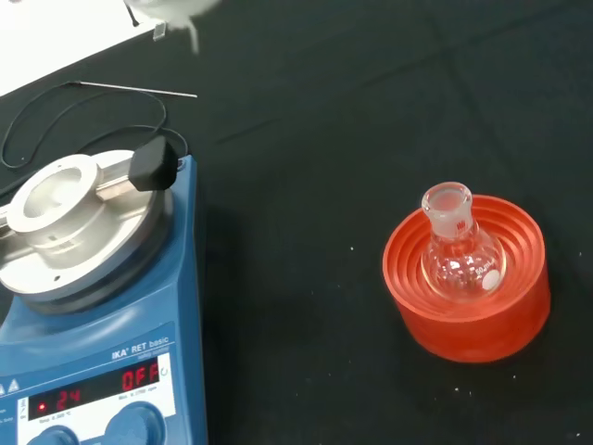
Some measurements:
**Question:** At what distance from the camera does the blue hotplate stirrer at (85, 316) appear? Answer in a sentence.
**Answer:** The camera is separated from the blue hotplate stirrer at (85, 316) by 41.2 cm.

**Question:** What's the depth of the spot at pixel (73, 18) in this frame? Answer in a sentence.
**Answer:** The image puts the spot at pixel (73, 18) at a depth of 90.2 cm.

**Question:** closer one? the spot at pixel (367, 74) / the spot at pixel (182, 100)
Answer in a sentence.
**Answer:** The nearer to the camera, of the spot at pixel (367, 74) and the spot at pixel (182, 100), is the spot at pixel (367, 74).

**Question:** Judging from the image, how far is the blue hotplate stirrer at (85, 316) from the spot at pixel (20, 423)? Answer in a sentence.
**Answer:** The estimated distance from the spot at pixel (20, 423) to the blue hotplate stirrer at (85, 316) is 8.1 cm.

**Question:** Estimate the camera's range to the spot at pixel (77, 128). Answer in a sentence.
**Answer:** Along the camera's viewing axis, the spot at pixel (77, 128) is 74.4 cm out.

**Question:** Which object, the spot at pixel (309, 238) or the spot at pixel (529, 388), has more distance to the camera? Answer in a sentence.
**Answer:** Depth comparison of the spot at pixel (309, 238) and the spot at pixel (529, 388): the farther is the spot at pixel (309, 238).

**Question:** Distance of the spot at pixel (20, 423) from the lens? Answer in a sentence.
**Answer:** The z-distance from the camera to the spot at pixel (20, 423) is 38.8 cm.

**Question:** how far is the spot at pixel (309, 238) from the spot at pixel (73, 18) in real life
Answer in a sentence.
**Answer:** The distance of the spot at pixel (73, 18) from the spot at pixel (309, 238) is about 66.3 cm.

